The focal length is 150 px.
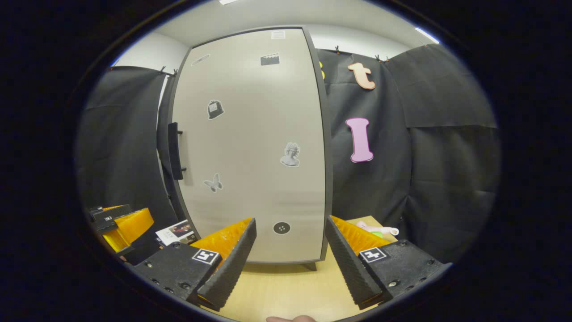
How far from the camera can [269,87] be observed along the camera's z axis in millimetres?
272

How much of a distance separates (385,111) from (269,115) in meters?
0.887

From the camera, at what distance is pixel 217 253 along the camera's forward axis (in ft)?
0.221

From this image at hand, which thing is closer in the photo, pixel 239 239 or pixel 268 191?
pixel 239 239

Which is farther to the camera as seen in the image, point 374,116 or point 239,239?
point 374,116

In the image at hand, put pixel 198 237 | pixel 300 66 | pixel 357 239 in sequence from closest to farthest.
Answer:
pixel 357 239 → pixel 300 66 → pixel 198 237

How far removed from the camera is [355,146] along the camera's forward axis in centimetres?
85.6

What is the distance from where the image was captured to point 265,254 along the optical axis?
34.4 centimetres

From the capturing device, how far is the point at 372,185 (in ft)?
2.964

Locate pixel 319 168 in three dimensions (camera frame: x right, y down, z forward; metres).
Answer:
(0.071, 0.011, 0.299)

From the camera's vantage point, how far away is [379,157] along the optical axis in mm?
867

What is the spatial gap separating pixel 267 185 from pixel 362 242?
0.246m

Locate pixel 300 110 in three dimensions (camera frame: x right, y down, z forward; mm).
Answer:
(28, -129, 280)

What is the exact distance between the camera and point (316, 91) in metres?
0.271

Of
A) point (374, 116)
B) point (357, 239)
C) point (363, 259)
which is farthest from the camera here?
point (374, 116)

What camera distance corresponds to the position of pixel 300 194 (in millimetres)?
310

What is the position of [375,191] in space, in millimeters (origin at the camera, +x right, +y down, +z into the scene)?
(669, 232, 910)

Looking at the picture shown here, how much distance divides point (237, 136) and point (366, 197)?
1007 millimetres

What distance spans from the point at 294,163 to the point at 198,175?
0.235 meters

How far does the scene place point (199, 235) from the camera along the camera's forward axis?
1.105 ft

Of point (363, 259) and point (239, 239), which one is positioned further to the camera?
point (239, 239)

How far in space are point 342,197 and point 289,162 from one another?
2.582 ft

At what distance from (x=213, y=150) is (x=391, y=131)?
0.984 metres
